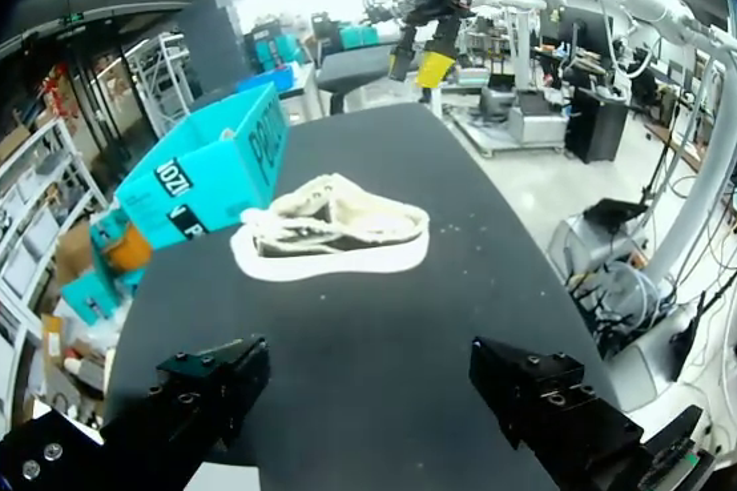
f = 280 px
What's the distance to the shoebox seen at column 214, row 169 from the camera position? 15.1 inches
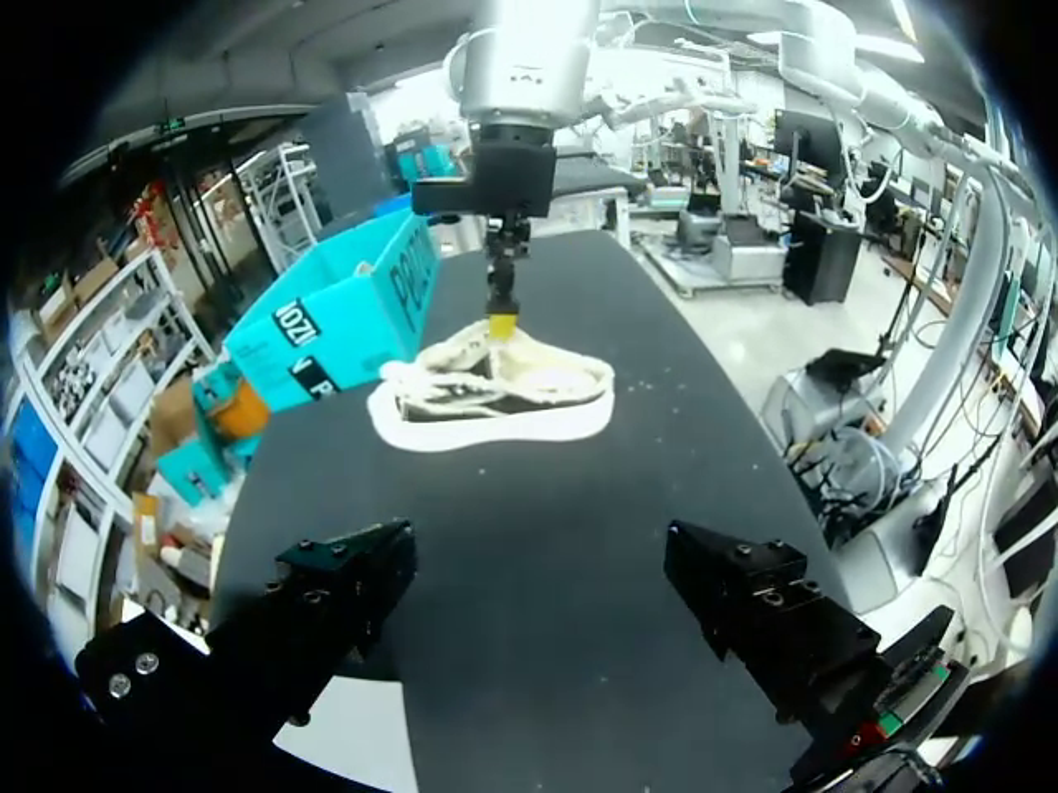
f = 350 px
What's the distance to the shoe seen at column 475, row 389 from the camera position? 11.4 inches
